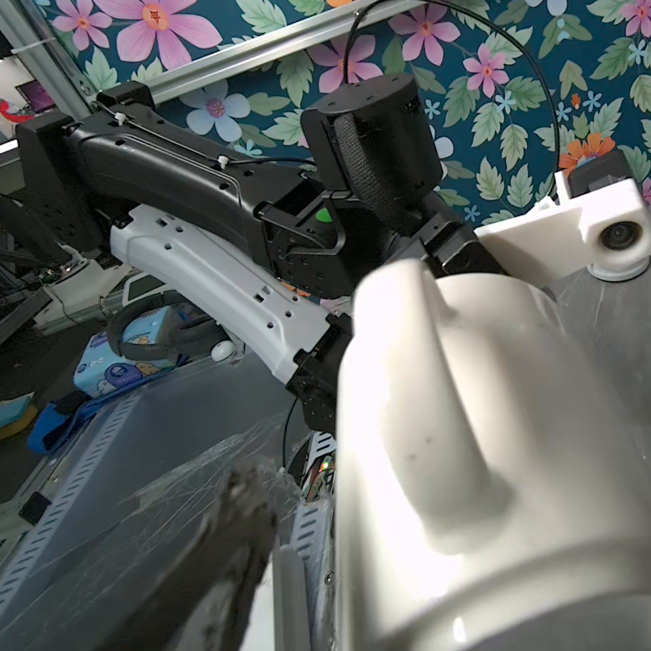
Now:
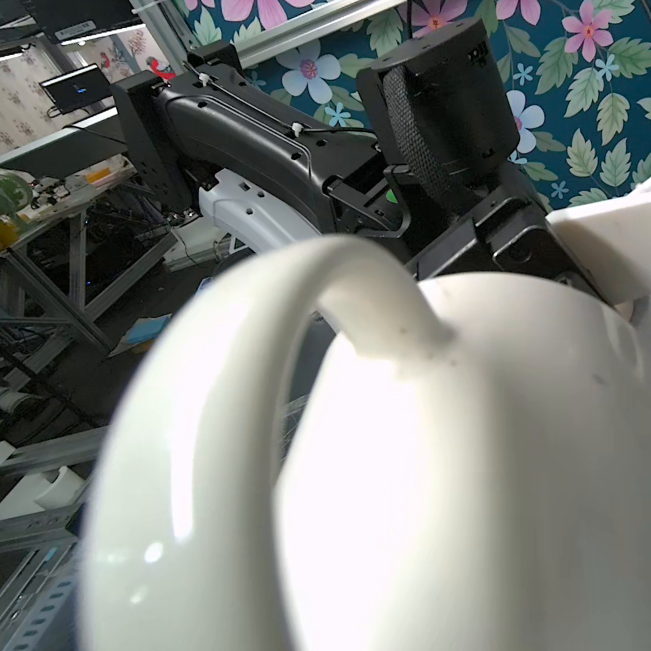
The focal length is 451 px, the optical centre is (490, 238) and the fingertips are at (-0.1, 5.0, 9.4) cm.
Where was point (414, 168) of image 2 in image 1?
[364, 197]
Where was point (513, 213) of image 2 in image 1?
[452, 232]
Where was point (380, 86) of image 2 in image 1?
[328, 129]
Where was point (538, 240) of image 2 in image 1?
[474, 250]
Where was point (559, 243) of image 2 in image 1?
[489, 251]
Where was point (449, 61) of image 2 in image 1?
[390, 111]
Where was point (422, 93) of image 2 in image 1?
[367, 135]
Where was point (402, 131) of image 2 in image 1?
[355, 167]
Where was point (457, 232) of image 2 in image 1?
[409, 249]
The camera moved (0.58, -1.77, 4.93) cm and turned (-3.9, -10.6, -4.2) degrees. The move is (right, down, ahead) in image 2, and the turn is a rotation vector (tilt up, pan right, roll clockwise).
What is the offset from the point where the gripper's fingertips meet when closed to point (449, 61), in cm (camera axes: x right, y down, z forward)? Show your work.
Match in image 1: (390, 111)
Lens distortion: small, but non-square pixels can throw off triangulation
Depth ~ 19.5 cm
Right of the camera ~ -1.8 cm
Down from the camera ~ -7.2 cm
Offset = (right, down, depth) - fingertips = (-1.8, -7.2, 19.5) - (-0.1, 5.0, 9.4) = (-1.7, -12.2, 10.1) cm
Between the fingers? no
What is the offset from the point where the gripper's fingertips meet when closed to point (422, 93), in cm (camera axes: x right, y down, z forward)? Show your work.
Match in image 1: (367, 135)
Lens distortion: small, but non-square pixels can throw off triangulation
Depth ~ 19.8 cm
Right of the camera ~ -3.0 cm
Down from the camera ~ -6.0 cm
Offset = (right, down, depth) - fingertips = (-3.0, -6.0, 19.8) - (-0.1, 5.0, 9.4) = (-2.9, -11.0, 10.4) cm
Between the fingers? no
